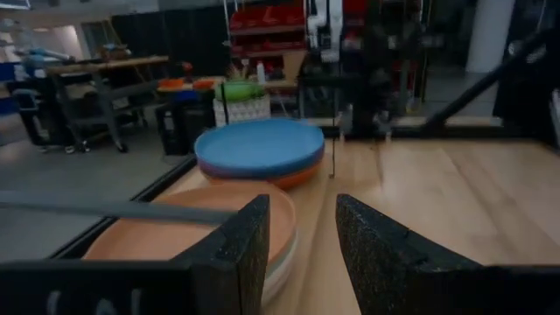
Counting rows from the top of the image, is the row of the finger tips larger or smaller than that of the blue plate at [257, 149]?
larger

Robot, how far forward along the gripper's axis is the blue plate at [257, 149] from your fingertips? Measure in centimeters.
35.1 centimeters

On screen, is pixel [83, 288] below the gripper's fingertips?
yes

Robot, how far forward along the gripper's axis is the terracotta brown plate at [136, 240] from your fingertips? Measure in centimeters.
15.3 centimeters

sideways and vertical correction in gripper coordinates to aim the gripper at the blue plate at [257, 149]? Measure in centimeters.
5.2 centimeters to the left, 8.8 centimeters down

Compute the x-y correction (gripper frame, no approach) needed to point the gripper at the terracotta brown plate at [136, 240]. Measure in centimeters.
16.4 centimeters to the left, 12.5 centimeters down

